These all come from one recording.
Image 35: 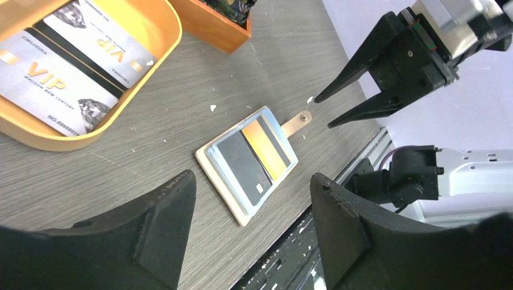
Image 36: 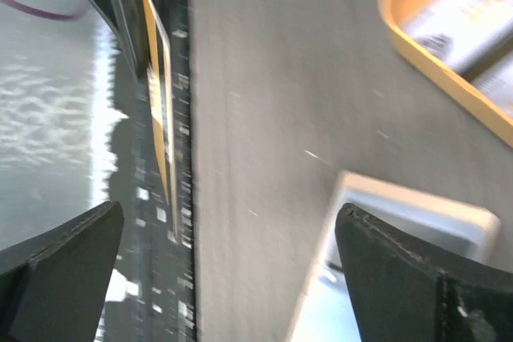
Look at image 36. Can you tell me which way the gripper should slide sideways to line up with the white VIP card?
right

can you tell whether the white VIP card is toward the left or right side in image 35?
left

